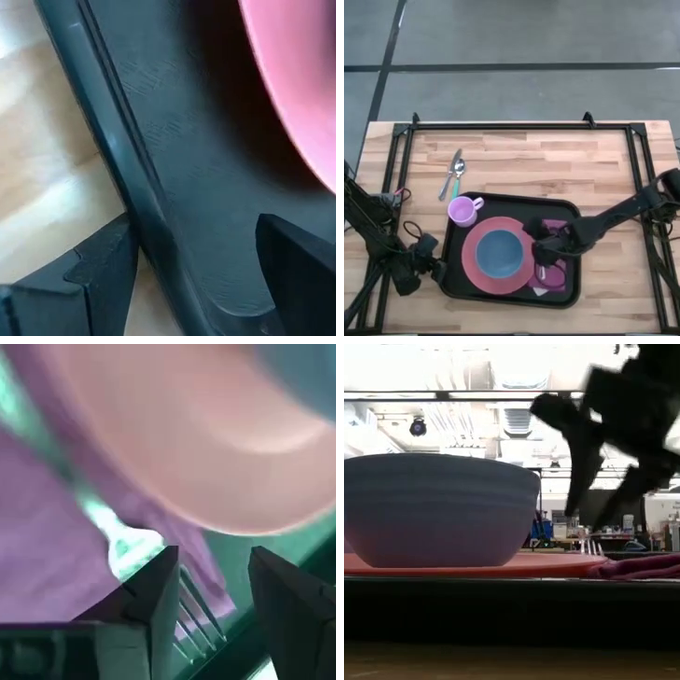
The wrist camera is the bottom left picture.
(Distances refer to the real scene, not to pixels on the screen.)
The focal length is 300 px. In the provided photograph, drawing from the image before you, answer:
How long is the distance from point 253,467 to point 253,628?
123mm

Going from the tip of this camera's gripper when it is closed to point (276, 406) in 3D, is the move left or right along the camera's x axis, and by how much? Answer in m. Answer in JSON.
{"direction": "right", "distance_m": 0.038}

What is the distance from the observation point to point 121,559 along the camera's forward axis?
0.14 meters

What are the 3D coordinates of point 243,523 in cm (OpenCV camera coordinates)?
(4.1, 0.6, 16.4)

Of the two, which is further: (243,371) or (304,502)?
(304,502)

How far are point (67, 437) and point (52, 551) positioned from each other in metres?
0.04

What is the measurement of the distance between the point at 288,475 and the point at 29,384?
5.46 inches

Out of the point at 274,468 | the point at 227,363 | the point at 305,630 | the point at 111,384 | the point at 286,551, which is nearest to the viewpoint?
the point at 305,630

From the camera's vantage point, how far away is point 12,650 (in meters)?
0.04

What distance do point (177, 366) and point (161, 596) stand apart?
95mm

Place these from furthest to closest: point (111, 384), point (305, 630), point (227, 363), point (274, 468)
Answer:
point (274, 468)
point (227, 363)
point (111, 384)
point (305, 630)

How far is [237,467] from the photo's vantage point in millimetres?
155

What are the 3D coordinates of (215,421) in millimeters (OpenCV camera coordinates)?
(23, -42, 140)

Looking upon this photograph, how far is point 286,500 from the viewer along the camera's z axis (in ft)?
0.59

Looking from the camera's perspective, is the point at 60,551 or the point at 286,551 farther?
the point at 286,551

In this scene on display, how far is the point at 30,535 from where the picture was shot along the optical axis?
11.6 cm

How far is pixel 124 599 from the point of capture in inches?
2.67

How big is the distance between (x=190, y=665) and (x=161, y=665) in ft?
0.46

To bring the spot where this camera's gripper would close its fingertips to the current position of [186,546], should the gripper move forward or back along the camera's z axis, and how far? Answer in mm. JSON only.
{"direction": "forward", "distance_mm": 47}

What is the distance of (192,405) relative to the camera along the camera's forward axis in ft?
0.43

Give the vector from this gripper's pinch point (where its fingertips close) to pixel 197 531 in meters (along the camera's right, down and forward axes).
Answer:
(-0.004, -0.009, 0.049)

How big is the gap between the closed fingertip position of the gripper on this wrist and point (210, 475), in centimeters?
5.4

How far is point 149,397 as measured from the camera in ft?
0.40

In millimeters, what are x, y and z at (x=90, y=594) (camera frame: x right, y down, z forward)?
(-34, 36, 137)

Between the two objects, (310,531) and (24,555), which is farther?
(310,531)

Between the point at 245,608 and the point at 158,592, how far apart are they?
0.15 metres

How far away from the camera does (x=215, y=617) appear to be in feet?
0.63
